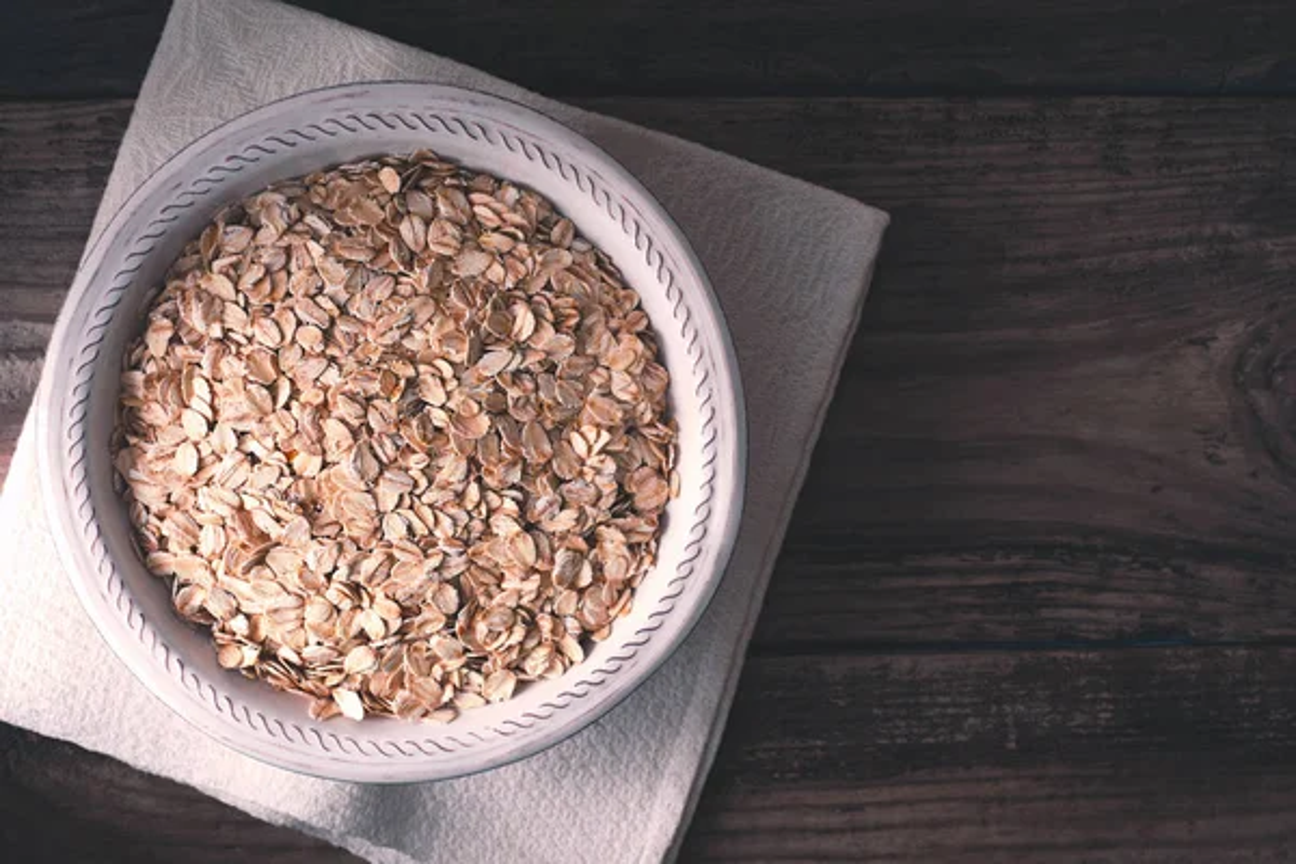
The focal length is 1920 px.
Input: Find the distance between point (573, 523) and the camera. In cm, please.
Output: 44.8 cm
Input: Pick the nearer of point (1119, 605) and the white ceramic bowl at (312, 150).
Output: The white ceramic bowl at (312, 150)
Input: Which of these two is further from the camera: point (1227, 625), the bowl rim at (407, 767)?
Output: Point (1227, 625)
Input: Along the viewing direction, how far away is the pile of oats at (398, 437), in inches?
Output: 17.4 in
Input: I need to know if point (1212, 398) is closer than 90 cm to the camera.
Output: Yes
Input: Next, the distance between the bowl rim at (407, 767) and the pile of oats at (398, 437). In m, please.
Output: 0.076 m
